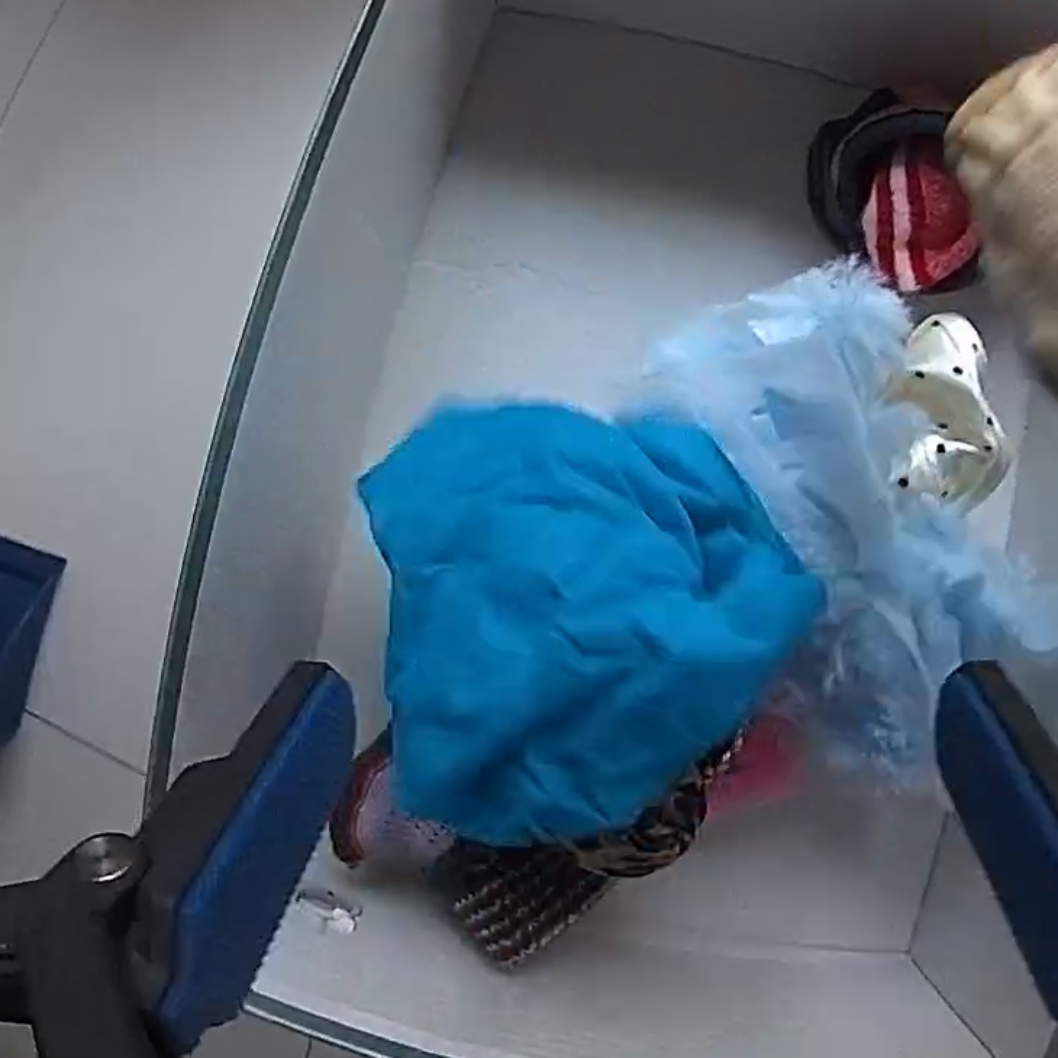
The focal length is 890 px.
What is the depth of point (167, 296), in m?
0.826
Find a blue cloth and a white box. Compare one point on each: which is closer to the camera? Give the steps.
Blue cloth: pixel (596, 600), depth ~ 14.1 cm
White box: pixel (612, 31), depth ~ 27.3 cm
Depths: 14.1 < 27.3
Answer: blue cloth
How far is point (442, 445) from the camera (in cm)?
16.6
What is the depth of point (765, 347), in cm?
18.9
